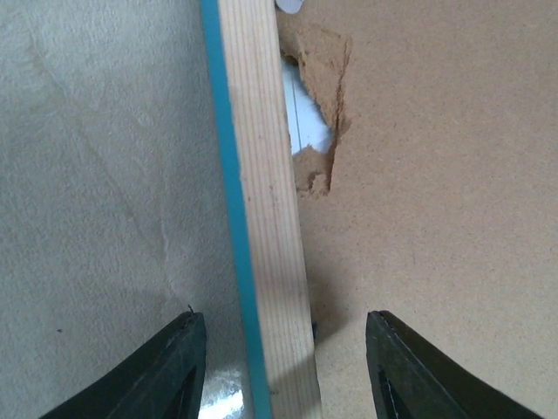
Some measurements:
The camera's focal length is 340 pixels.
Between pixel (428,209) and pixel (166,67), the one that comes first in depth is pixel (166,67).
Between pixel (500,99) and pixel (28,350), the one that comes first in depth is pixel (28,350).
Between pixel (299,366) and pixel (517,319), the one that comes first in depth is pixel (299,366).
